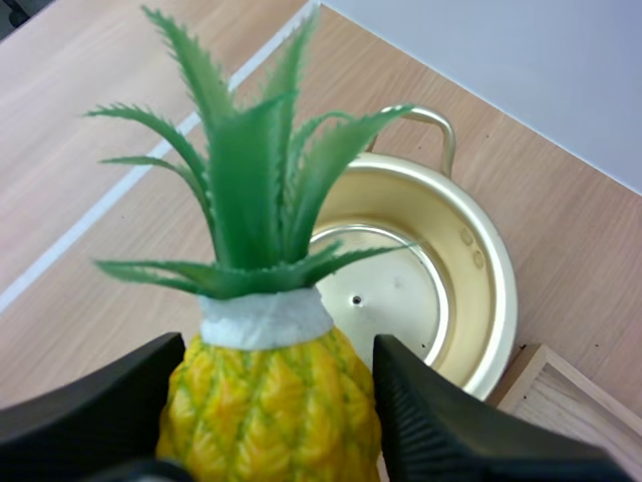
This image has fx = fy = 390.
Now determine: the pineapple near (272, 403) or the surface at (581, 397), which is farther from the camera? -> The surface at (581, 397)
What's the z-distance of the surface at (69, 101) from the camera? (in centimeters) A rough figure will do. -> Roughly 35 cm
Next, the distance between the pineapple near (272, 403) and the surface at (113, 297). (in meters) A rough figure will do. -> Roughly 0.26 m
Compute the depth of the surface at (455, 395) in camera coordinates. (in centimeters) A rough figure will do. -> Roughly 8 cm
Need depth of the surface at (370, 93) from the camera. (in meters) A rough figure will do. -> Roughly 0.33 m
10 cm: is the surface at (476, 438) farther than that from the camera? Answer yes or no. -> No
